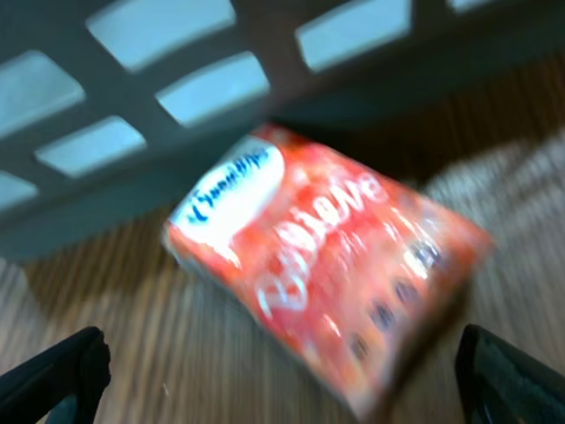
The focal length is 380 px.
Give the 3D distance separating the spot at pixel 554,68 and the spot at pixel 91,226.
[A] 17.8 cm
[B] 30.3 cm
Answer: A
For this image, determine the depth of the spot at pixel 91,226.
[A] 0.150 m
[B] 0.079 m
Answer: A
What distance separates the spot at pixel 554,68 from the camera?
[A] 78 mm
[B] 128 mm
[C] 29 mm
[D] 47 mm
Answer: B
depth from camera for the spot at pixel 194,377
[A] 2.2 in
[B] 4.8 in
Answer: B
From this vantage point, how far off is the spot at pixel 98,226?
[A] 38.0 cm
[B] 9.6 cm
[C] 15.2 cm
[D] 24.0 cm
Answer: C
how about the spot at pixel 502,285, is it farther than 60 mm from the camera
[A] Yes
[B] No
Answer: A
